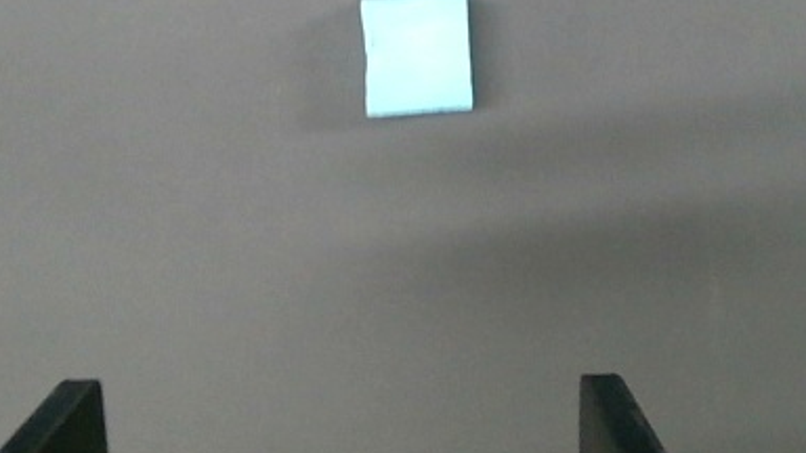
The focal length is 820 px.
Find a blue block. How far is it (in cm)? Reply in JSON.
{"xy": [416, 34], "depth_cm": 43.7}
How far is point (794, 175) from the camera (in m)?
0.505
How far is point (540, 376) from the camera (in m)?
0.534
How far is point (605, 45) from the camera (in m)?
0.492
